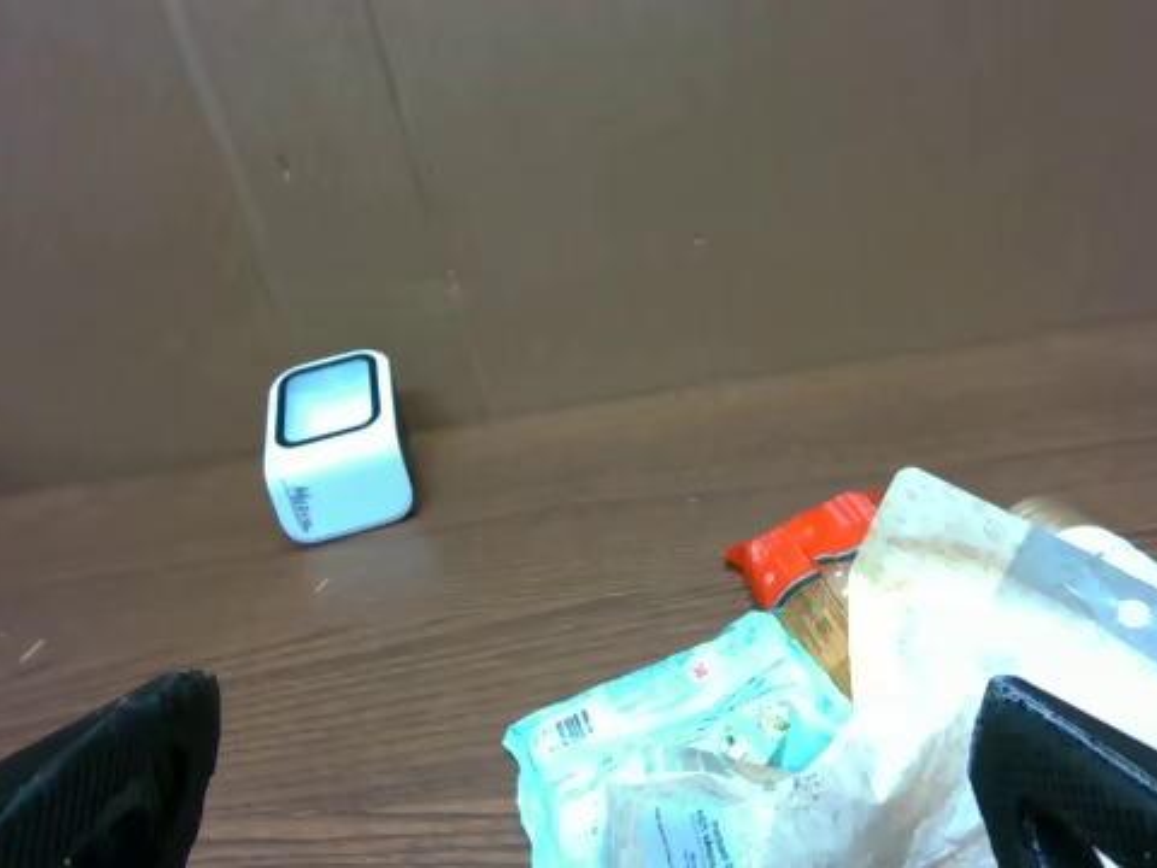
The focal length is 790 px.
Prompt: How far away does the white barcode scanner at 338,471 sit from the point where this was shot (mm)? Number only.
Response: 516

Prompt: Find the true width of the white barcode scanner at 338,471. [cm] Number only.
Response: 9.2

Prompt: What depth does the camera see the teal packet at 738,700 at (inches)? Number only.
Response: 11.6

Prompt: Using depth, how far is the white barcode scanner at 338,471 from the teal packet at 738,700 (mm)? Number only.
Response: 322

